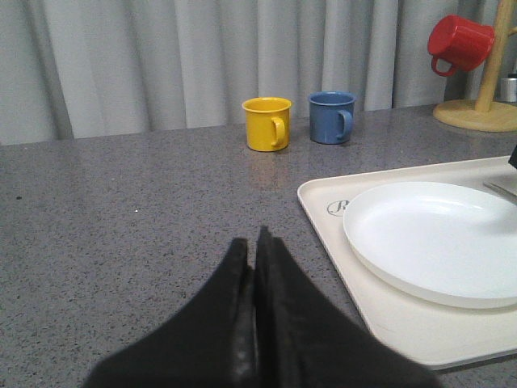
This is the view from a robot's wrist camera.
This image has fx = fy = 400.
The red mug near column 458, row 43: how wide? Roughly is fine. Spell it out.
Ninety-seven millimetres.
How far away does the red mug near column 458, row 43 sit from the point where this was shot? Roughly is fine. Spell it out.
Six hundred seventeen millimetres.
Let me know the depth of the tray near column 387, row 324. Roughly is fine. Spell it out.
Three hundred one millimetres.
